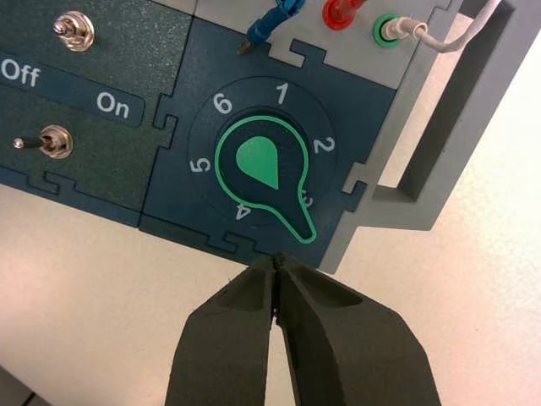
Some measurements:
[INFO] distance from camera to the knob (cm): 16
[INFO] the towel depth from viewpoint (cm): no towel in view
